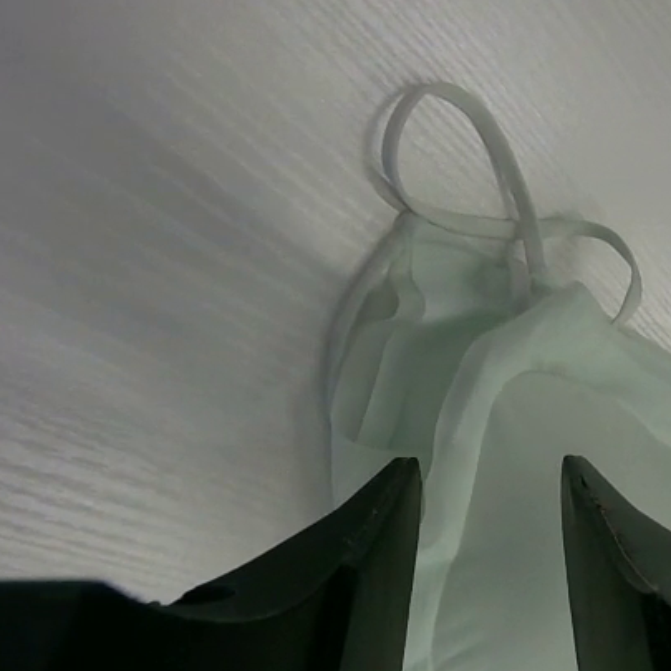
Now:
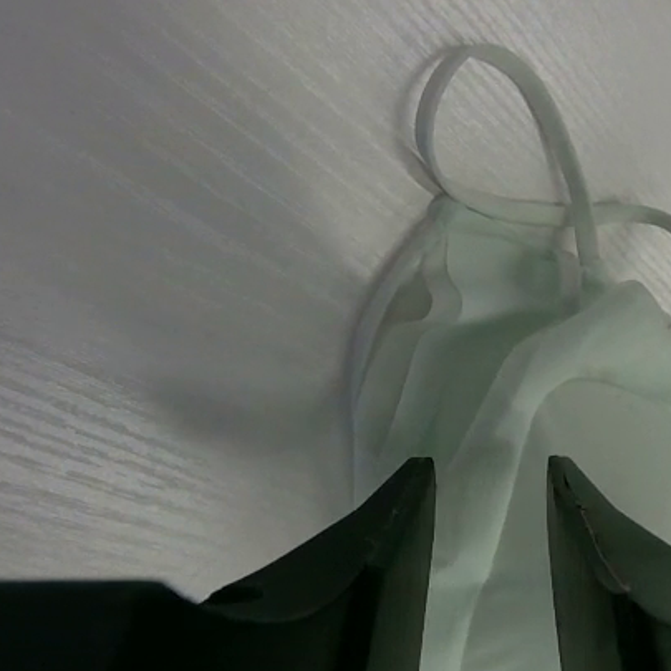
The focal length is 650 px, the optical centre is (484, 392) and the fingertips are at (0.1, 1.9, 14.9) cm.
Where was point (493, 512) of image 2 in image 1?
[459, 493]
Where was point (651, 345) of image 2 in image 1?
[596, 341]
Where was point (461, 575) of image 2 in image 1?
[430, 555]
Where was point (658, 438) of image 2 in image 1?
[608, 431]
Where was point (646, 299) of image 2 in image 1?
[587, 296]
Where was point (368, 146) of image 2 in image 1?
[341, 169]
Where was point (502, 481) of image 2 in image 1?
[467, 464]
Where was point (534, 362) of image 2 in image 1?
[491, 355]
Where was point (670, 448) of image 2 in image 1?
[619, 440]
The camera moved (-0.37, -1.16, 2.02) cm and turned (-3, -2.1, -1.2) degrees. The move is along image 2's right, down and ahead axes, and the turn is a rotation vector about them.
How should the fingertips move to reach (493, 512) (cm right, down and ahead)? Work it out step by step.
Same point in image 1: (459, 493)
Lens distortion: small
Without the rotation = (459, 493) rotated by (3, 2.1, 1.2) degrees = (481, 458)
Shift in y = 458 − 512 = -54 px
Pixels from centre = 458 − 392 = 66 px
Depth = (focal length × move down − pixels from centre × move ahead) ÷ shift = (650 × (-1.16) − 66 × 2.02) ÷ (-54) = (-754 − 133.32) ÷ (-54) = -887.32 ÷ (-54) = 16.4 cm
Right of the camera = (x − centre x) × depth ÷ focal length = (493 − 484) × 16.4 ÷ 650 = 0.2 cm
Down from the camera = (y − centre y) × depth ÷ focal length = (512 − 392) × 16.4 ÷ 650 = 3.0 cm
Offset = (right, down, depth) − fingertips = (0.2, 3.0, 16.4) − (0.1, 1.9, 14.9) = (0.1, 1.1, 1.5) cm
Between the fingers? no
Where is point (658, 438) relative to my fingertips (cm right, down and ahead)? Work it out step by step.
Same point in image 1: (608, 431)
Lens distortion: small
Without the rotation = (608, 431) rotated by (3, 2.1, 1.2) degrees = (632, 400)
Shift in y = 400 − 438 = -38 px
Pixels from centre = 400 − 392 = 8 px
Depth = (focal length × move down − pixels from centre × move ahead) ÷ shift = (650 × (-1.16) − 8 × 2.02) ÷ (-38) = (-754 − 16.16) ÷ (-38) = -770.16 ÷ (-38) = 20.3 cm
Right of the camera = (x − centre x) × depth ÷ focal length = (658 − 484) × 20.3 ÷ 650 = 5.4 cm
Down from the camera = (y − centre y) × depth ÷ focal length = (438 − 392) × 20.3 ÷ 650 = 1.4 cm
Offset = (right, down, depth) − fingertips = (5.4, 1.4, 20.3) − (0.1, 1.9, 14.9) = (5.3, -0.5, 5.4) cm
Between the fingers? no
